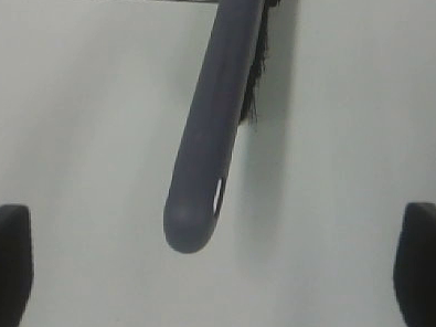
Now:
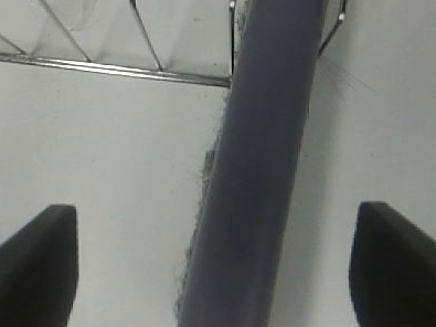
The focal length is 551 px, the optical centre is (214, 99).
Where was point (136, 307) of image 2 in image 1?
[180, 114]
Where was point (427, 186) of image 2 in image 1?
[351, 46]
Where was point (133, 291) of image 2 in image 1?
[178, 105]
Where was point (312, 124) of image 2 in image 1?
[282, 19]
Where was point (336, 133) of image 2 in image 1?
[296, 23]
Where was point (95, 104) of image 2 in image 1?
[154, 14]
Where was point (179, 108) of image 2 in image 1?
[204, 15]
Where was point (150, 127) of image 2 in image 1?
[187, 24]
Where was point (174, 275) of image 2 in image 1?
hidden
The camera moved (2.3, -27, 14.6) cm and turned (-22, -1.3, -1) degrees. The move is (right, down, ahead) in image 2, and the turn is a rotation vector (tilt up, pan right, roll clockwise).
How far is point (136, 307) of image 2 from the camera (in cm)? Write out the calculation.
Match in image 1: (180, 114)
Lens distortion: small
With the camera's turn undone = (180, 114) rotated by (22, 1.3, 1) degrees = (193, -107)
Parallax in y = -107 - 307 = -414 px
Pixels from centre = -107 - 99 = -206 px
Depth = (focal length * move down - pixels from centre * move ahead) / parallax = (551 * (-27) - (-206) * 14.6) / (-414) = (-14877 - (-3007.6)) / (-414) = -11869.4 / (-414) = 28.7 cm
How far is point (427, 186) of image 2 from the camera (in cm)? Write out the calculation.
Match in image 1: (351, 46)
Lens distortion: small
With the camera's turn undone = (351, 46) rotated by (22, 1.3, 1) degrees = (385, -186)
Parallax in y = -186 - 186 = -372 px
Pixels from centre = -186 - 99 = -285 px
Depth = (focal length * move down - pixels from centre * move ahead) / parallax = (551 * (-27) - (-285) * 14.6) / (-372) = (-14877 - (-4161)) / (-372) = -10716 / (-372) = 28.8 cm
